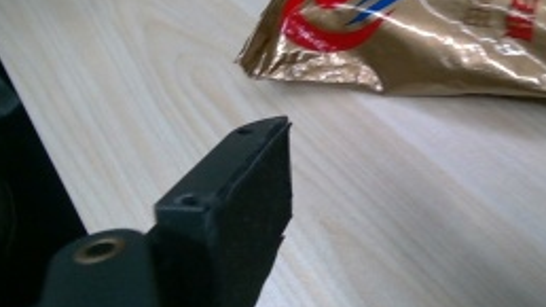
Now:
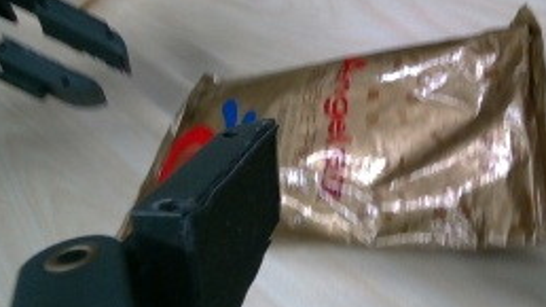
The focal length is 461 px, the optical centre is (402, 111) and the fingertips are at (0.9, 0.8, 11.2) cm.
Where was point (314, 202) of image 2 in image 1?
[493, 43]
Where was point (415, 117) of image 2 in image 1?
out of view
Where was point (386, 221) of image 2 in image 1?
out of view
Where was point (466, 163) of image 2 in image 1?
out of view
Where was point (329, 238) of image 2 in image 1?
[513, 83]
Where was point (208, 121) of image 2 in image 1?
out of view
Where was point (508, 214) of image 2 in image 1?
out of view
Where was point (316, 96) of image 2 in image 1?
out of view
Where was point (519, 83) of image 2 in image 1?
out of view
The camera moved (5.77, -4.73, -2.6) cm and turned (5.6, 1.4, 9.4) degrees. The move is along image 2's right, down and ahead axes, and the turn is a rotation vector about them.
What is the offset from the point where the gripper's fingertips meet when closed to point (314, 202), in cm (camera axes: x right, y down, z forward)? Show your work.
Match in image 1: (493, 43)
Lens distortion: small
With the camera's turn undone = (493, 43) rotated by (-5.6, -1.4, -9.4) degrees = (472, 76)
Parallax in x = 472 - 314 = 158 px
Pixels from centre = 472 - 402 = 70 px
Depth = (focal length * move right - pixels from centre * move ahead) / parallax = (461 * 5.77 - 70 * (-2.6)) / 158 = (2659.97 - (-182)) / 158 = 2841.97 / 158 = 18.0 cm
Right of the camera = (x - centre x) * depth / focal length = (314 - 402) * 18.0 / 461 = -3.4 cm
Down from the camera = (y - centre y) * depth / focal length = (202 - 111) * 18.0 / 461 = 3.6 cm
From the fingertips = (right, down, depth) - fingertips = (-3.4, 3.6, 18.0) - (0.9, 0.8, 11.2) = (-4.3, 2.8, 6.8) cm
Would the fingertips close on that exact spot? no
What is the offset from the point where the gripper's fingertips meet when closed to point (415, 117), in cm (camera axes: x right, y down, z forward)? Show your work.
Match in image 1: out of view, so can't triangulate
Estimated depth: about 17.6 cm
Right of the camera = (x - centre x) * depth / focal length = (415 - 402) * 17.6 / 461 = 0.5 cm
Down from the camera = (y - centre y) * depth / focal length = (117 - 111) * 17.6 / 461 = 0.2 cm
From the fingertips = (right, down, depth) - fingertips = (0.5, 0.2, 17.6) - (0.9, 0.8, 11.2) = (-0.4, -0.6, 6.4) cm
Would the fingertips close on that exact spot? no
